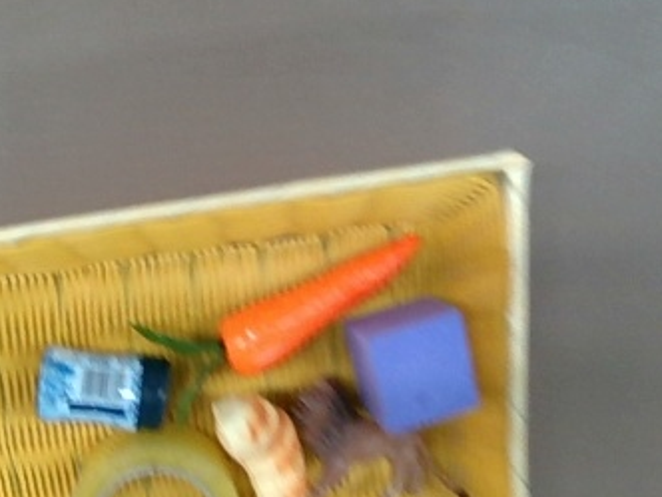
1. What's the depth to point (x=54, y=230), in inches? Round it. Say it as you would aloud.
sixteen inches
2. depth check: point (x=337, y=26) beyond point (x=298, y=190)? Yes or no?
yes
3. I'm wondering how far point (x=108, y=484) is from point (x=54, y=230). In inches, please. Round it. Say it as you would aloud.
seven inches
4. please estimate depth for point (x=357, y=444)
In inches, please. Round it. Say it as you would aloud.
twenty inches
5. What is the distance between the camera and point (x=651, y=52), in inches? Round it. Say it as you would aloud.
twenty-one inches
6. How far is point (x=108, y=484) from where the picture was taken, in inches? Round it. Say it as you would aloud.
eighteen inches
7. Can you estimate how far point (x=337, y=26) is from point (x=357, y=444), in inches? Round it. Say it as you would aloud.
ten inches
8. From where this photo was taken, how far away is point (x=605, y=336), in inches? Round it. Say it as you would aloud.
twenty-two inches
